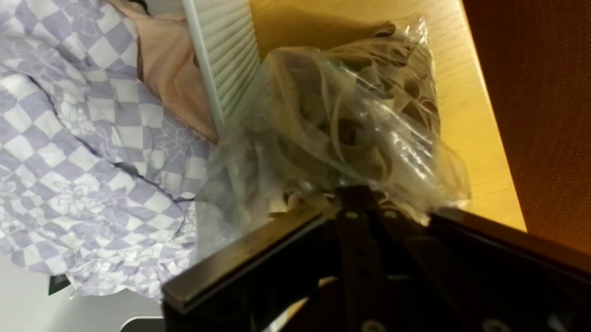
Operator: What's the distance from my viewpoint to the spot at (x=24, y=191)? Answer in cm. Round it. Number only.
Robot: 25
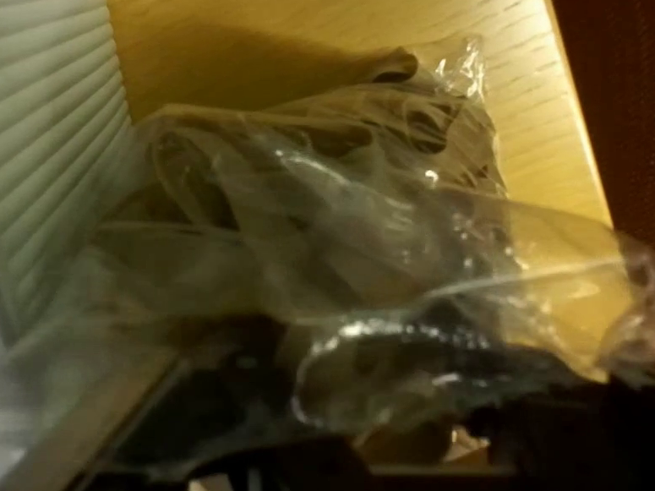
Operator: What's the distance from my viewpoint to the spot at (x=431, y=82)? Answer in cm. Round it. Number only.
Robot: 25
